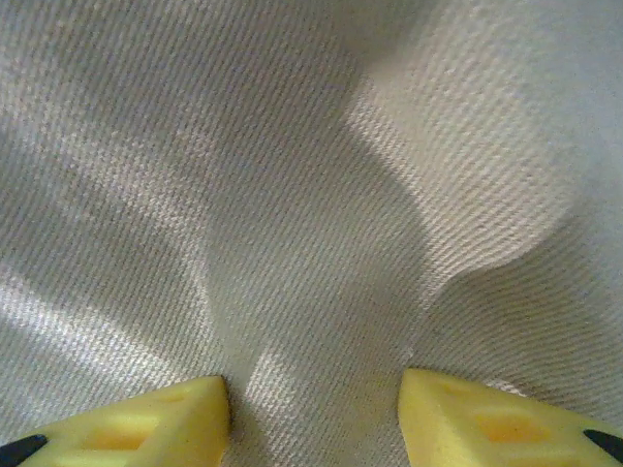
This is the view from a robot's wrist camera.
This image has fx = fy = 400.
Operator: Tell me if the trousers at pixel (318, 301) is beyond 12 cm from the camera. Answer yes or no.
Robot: no
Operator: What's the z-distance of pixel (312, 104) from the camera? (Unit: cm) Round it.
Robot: 8 cm.
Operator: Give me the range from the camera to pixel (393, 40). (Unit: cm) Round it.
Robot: 8 cm or so.
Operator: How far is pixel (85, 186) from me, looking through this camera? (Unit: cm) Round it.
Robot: Pixel (85, 186) sits about 8 cm away.
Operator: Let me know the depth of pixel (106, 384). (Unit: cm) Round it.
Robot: I'd say 9 cm.
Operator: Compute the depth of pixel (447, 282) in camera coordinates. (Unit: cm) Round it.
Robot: That's 9 cm.
